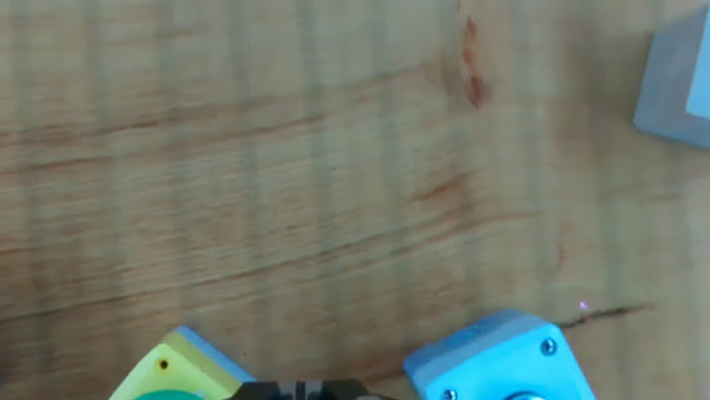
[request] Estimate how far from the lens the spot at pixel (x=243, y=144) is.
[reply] About 42.7 cm
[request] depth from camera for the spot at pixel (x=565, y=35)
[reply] About 44.6 cm
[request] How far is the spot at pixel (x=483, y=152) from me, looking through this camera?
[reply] About 43.9 cm
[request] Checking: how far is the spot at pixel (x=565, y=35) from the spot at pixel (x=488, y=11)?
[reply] About 4.6 cm
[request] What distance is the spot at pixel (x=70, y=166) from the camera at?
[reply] About 41.7 cm
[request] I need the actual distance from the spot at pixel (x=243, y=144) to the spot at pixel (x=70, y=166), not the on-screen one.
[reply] About 9.6 cm
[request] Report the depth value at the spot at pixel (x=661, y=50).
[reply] About 43.5 cm
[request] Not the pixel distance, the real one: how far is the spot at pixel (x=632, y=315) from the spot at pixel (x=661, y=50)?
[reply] About 14.7 cm
